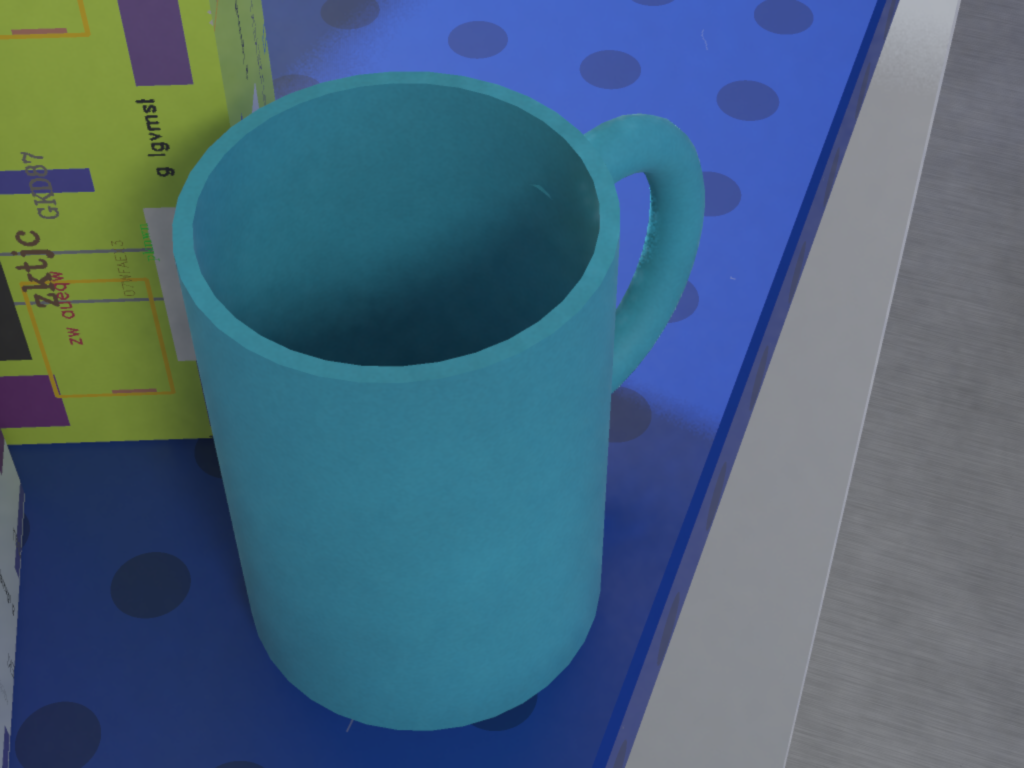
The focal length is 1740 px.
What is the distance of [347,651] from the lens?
0.959 ft

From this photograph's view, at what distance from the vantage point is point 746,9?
0.443m

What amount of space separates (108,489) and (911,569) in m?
1.004

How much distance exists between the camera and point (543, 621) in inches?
11.69

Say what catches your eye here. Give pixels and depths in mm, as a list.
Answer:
- mug (450, 469): 253 mm

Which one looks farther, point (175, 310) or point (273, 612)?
point (175, 310)

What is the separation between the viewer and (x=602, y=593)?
327 millimetres

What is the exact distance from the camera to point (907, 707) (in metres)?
1.195

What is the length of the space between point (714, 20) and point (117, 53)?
0.664 feet

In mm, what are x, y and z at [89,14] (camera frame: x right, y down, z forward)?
(-66, -58, 272)

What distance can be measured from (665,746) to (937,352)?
0.496m

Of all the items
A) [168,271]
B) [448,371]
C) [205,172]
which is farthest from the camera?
[168,271]

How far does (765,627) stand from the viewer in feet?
3.045

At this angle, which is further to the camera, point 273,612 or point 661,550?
point 661,550

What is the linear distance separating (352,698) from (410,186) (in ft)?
0.294

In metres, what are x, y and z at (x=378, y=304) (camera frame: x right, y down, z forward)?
(-0.024, -0.014, 0.316)

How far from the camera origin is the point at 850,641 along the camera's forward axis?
48.43 inches

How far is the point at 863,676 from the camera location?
1212 millimetres
